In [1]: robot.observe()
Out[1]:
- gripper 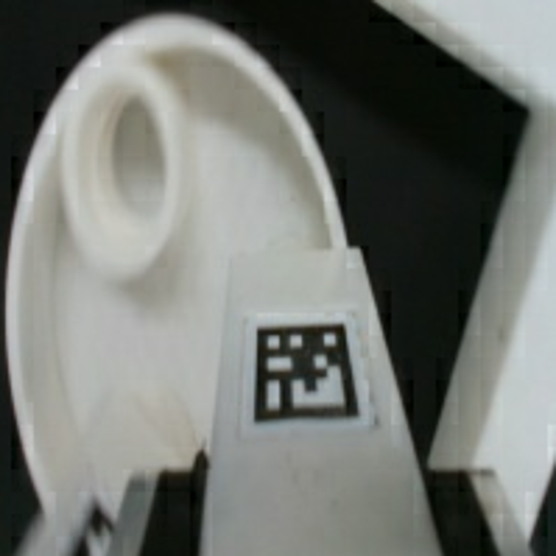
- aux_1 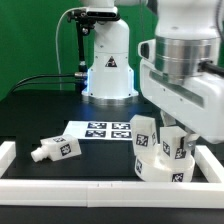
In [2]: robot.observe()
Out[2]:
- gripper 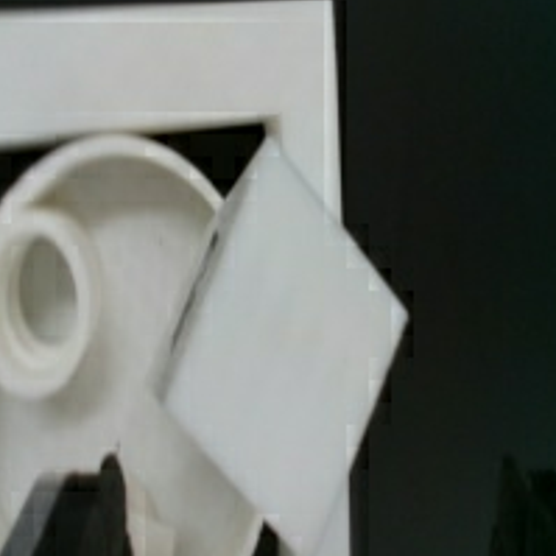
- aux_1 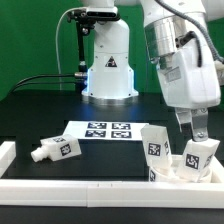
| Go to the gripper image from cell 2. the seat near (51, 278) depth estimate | 150 mm |
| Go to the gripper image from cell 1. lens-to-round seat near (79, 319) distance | 165 mm |
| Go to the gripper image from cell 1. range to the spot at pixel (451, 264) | 146 mm |
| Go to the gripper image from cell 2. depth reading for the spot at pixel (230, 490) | 169 mm |
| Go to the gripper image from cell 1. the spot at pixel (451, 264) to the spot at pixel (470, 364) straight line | 19 mm |
